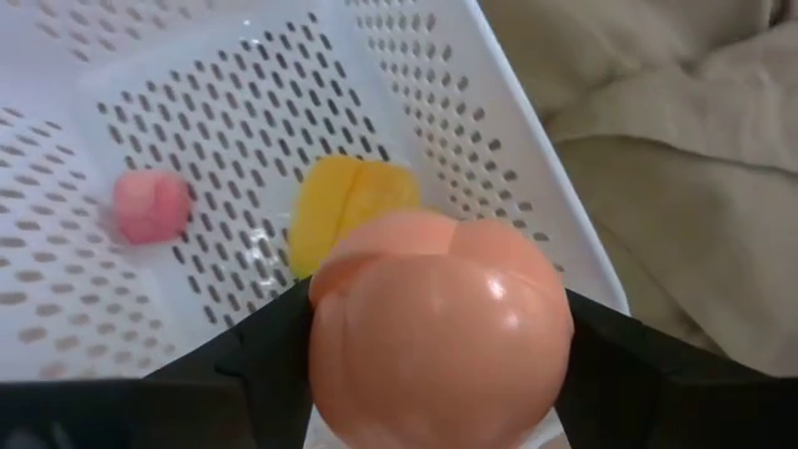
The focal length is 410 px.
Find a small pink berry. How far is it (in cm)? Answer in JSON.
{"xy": [150, 205], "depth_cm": 15.9}
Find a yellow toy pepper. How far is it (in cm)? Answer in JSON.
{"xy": [347, 208], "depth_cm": 15.0}
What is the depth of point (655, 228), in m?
0.191
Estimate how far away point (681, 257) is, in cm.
19.1
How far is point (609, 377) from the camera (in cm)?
7.2
